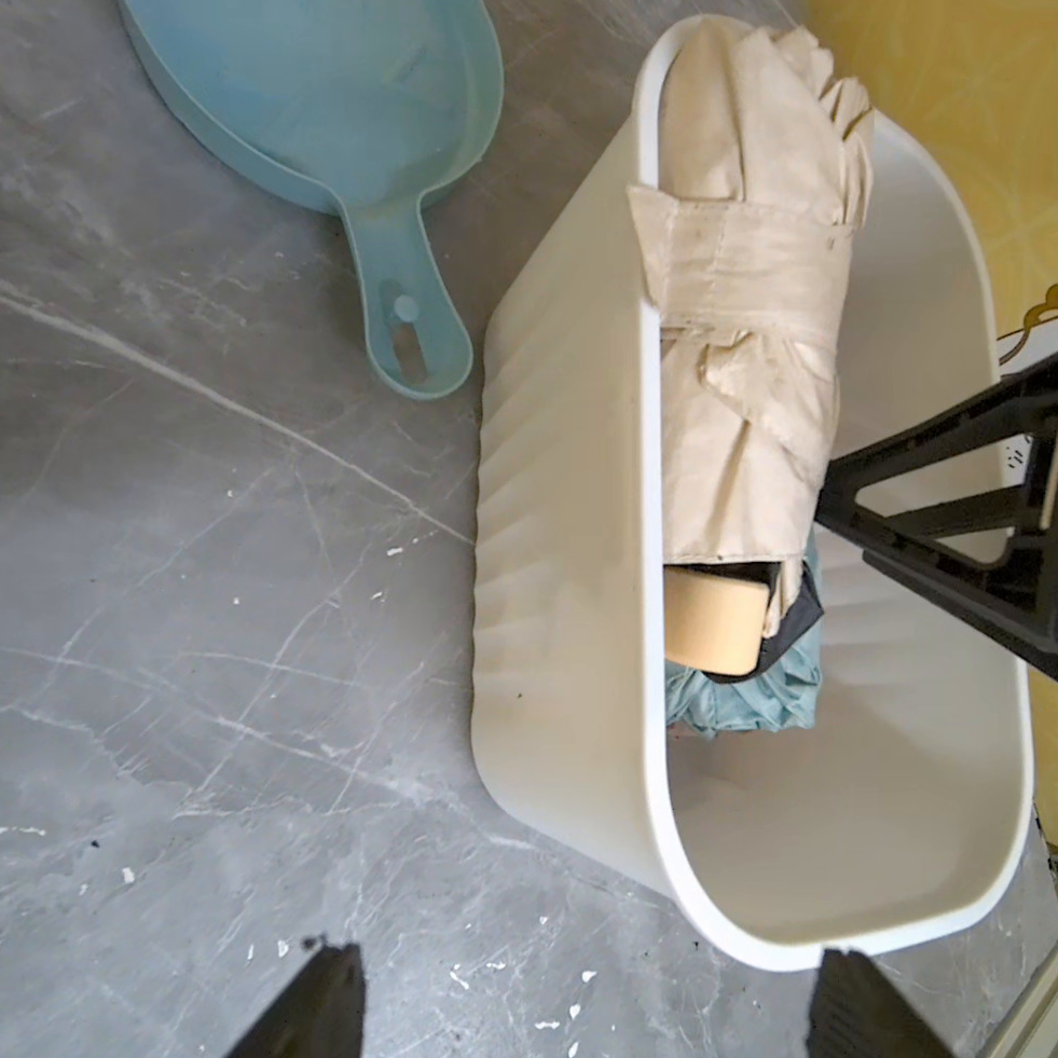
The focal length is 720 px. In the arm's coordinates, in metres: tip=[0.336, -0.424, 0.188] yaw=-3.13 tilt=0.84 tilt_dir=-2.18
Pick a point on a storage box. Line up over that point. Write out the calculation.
Storage box: pixel (555, 516)
Spot straight below the gripper: (285, 830)
Error right in the image ≈ 0.053 m
Error up in the image ≈ 0.089 m
Image right, in the arm's axes = (cos(yaw), sin(yaw)) = (cos(-3.13), sin(-3.13)) = (-1.000, -0.012)
Image up, in the arm's axes = (-sin(yaw), cos(yaw)) = (0.012, -1.000)
Move = error right × image right + error up × image up = 0.053 × (-1.000, -0.012) + 0.089 × (0.012, -1.000) = (-0.052, -0.090) m
New position = tip + move = (0.336, -0.424) + (-0.052, -0.090) = (0.284, -0.514) m
Length of the move = √((-0.052)² + (-0.090)²) = 0.104 m
Lined up before the move (within 0.02 m)? 0.104 ≥ 0.02, so no
